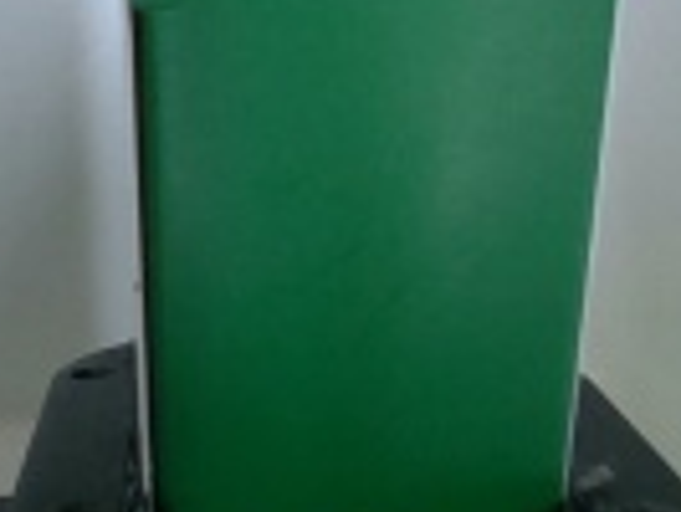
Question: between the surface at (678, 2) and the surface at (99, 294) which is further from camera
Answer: the surface at (99, 294)

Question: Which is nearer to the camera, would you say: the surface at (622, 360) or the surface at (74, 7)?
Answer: the surface at (622, 360)

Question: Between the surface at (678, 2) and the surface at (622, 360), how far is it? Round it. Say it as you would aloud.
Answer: six centimetres

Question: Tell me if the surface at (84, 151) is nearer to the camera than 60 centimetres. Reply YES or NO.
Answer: YES

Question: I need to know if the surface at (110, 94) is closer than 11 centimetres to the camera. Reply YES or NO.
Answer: NO

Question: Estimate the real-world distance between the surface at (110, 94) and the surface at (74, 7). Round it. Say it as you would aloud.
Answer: two centimetres

